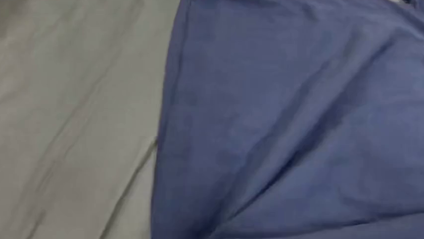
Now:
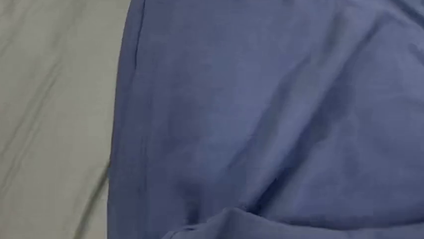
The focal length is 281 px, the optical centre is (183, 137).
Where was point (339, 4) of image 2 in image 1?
[357, 22]
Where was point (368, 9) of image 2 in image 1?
[384, 26]
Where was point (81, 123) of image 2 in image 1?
[132, 110]
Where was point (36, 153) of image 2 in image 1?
[91, 131]
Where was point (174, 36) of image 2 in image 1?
[212, 46]
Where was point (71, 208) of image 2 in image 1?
[120, 175]
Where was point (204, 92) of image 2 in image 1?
[237, 90]
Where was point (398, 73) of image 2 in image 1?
[411, 81]
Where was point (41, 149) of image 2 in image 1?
[96, 128]
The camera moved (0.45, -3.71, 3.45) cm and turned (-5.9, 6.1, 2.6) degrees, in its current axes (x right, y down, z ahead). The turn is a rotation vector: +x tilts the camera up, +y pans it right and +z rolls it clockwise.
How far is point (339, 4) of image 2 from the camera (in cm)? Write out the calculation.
Match in image 1: (357, 22)
Lens distortion: too large to triangulate
Depth by eye ~ 31.4 cm
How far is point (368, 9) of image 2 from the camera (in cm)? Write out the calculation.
Match in image 1: (384, 26)
Lens distortion: too large to triangulate
Depth by eye ~ 31.9 cm
